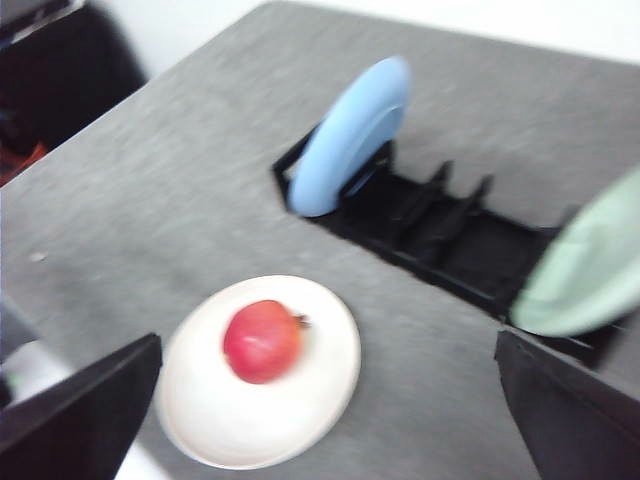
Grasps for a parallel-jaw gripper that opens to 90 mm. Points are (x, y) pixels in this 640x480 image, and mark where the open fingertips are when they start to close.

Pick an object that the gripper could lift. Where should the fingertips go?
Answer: [[223, 369], [301, 315]]

